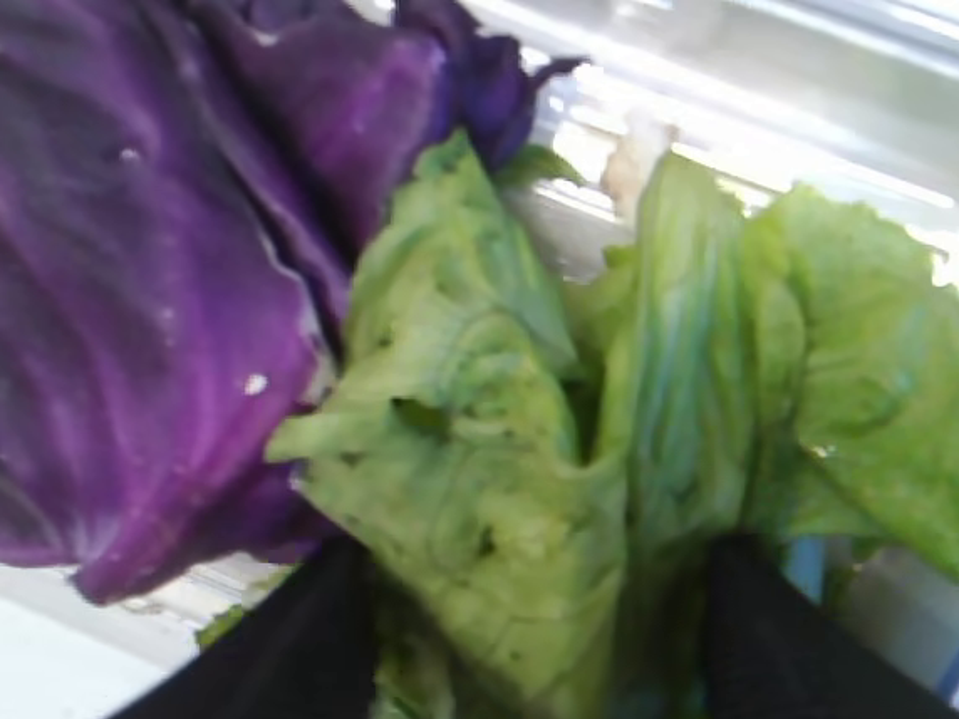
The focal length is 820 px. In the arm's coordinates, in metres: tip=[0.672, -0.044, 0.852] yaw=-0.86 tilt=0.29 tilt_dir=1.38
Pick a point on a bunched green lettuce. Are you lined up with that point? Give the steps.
Bunched green lettuce: pixel (554, 486)
Where the gripper would land: (540, 603)
Error right in the image ≈ 0.005 m
Error up in the image ≈ 0.024 m
Image right, in the arm's axes = (cos(yaw), sin(yaw)) = (cos(-0.86), sin(-0.86)) = (0.652, -0.758)
Image up, in the arm's axes = (-sin(yaw), cos(yaw)) = (0.758, 0.652)
Move = error right × image right + error up × image up = 0.005 × (0.652, -0.758) + 0.024 × (0.758, 0.652) = (0.021, 0.012) m
Target = tip + move = (0.672, -0.044) + (0.021, 0.012) = (0.693, -0.032) m
Distance to move = √(0.021² + 0.012²) = 0.024 m
Lined up (within 0.02 m)? 0.024 ≥ 0.02, so no
